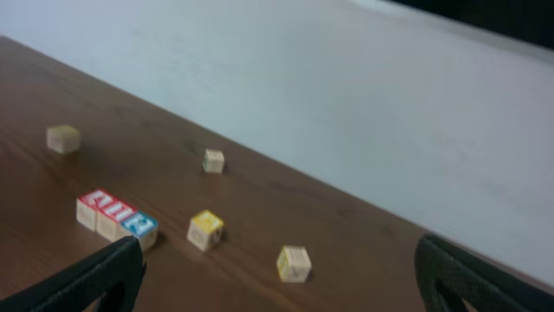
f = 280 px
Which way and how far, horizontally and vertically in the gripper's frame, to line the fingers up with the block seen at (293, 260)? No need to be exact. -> 0.02 m to the right, 0.18 m down
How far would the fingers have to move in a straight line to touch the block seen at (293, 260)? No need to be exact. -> ~0.26 m
